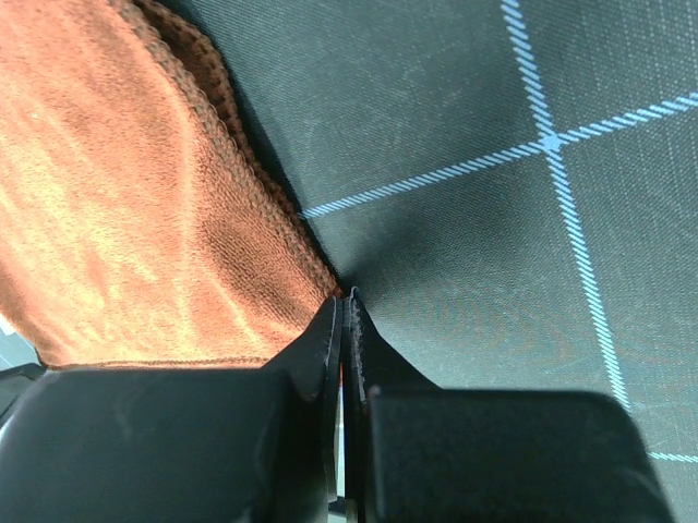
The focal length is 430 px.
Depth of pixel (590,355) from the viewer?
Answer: The depth is 12.1 cm.
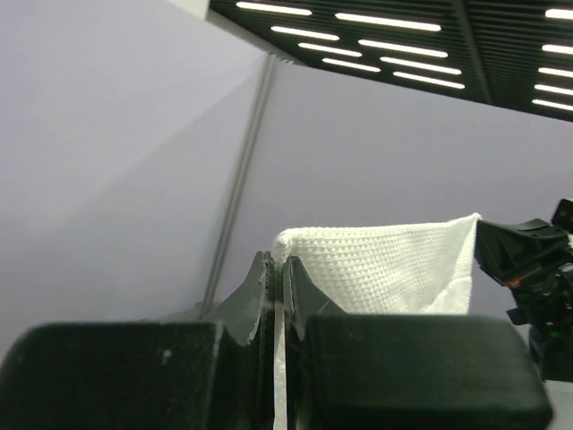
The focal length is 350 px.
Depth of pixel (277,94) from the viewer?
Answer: The depth is 107.4 cm.
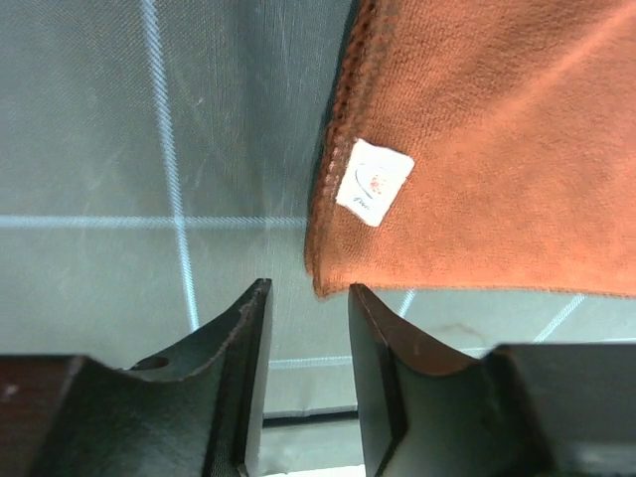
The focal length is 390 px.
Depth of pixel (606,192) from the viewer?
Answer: The depth is 14.8 cm.
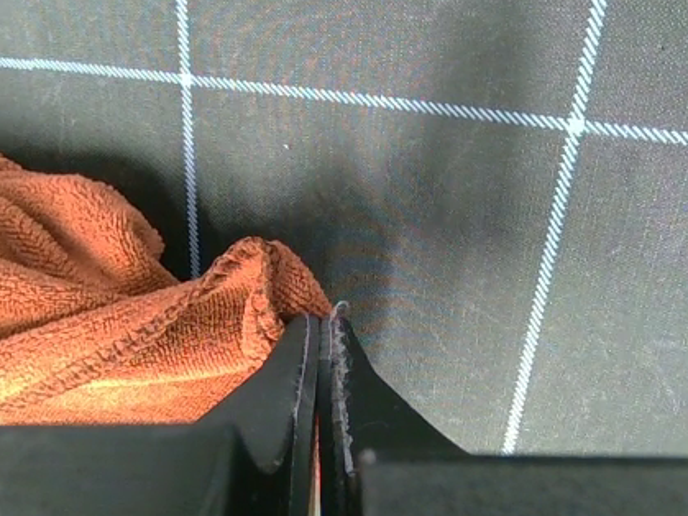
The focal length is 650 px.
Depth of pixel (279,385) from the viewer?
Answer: The depth is 9.9 cm.
